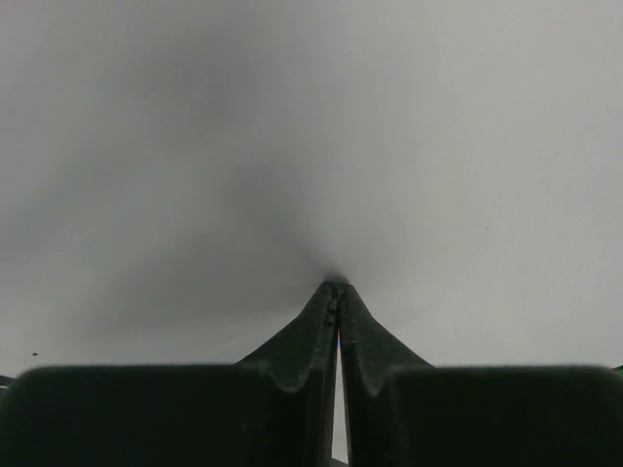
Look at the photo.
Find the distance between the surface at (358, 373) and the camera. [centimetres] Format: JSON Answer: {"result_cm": 7.1}
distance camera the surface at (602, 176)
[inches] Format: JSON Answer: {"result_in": 4.7}
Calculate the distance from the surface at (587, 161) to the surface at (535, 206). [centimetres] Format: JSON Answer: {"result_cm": 1.9}
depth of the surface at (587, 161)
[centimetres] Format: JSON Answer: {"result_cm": 11.6}
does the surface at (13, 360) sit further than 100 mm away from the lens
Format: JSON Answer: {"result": true}
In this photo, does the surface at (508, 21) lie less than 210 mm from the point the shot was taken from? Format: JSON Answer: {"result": true}
